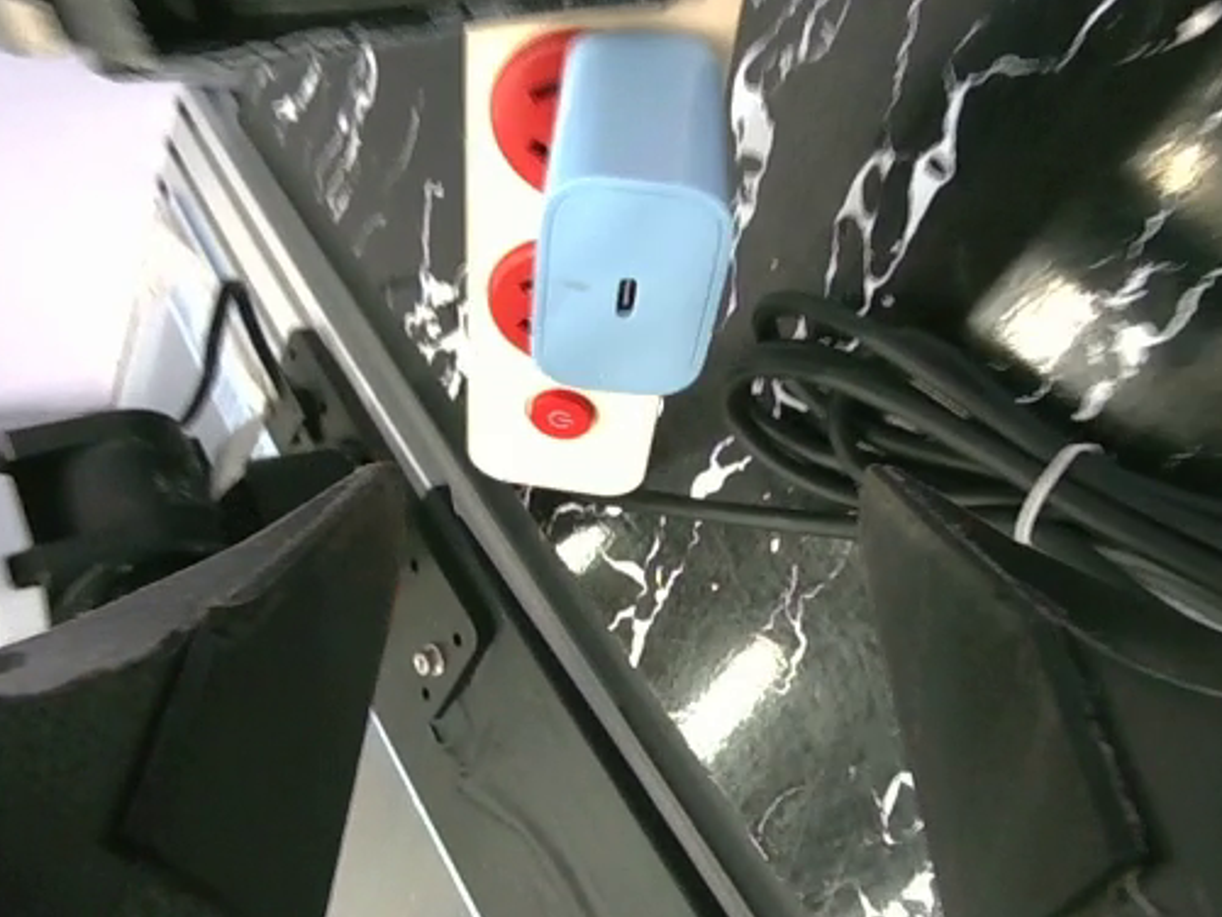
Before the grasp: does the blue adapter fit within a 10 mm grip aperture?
Nope
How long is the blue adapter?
57 mm, roughly.
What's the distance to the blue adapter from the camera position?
131 mm from the camera.
